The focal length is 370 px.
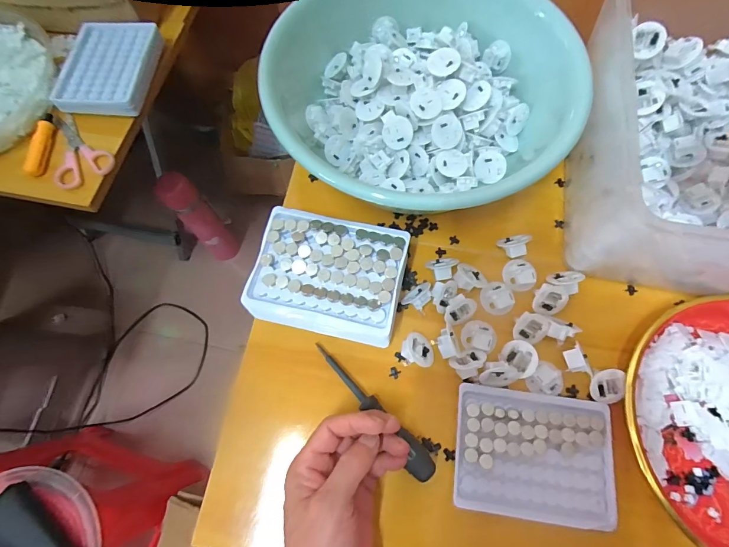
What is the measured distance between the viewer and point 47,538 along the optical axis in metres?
0.439

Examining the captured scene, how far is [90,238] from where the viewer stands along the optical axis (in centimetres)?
79.0

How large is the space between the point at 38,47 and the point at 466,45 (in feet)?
1.592

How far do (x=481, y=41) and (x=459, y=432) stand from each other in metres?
0.404

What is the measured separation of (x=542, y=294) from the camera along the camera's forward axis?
34.3 centimetres

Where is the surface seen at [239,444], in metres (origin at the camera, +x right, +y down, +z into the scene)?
(-0.110, 0.151, 0.323)

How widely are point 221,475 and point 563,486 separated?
0.285 m

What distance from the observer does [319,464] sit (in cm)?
26.6

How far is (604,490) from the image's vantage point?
0.968 feet

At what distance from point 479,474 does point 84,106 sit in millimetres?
543

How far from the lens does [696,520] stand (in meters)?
0.292

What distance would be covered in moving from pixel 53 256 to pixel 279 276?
64.6 cm

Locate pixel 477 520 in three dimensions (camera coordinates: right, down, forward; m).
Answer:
(0.095, 0.208, 0.309)

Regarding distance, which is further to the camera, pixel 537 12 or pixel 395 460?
pixel 537 12

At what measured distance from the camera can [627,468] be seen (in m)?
0.297

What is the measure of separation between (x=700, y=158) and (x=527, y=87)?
0.177m

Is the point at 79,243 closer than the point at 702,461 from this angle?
No

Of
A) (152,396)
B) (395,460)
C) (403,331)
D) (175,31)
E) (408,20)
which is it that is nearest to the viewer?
(395,460)

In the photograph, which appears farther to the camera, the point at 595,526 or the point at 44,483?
the point at 44,483

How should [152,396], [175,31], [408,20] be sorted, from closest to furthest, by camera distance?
[408,20], [175,31], [152,396]

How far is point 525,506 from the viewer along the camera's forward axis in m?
0.299

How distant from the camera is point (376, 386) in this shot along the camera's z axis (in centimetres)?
33.5

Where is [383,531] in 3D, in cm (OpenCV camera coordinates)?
(1.5, 20.8, 29.5)
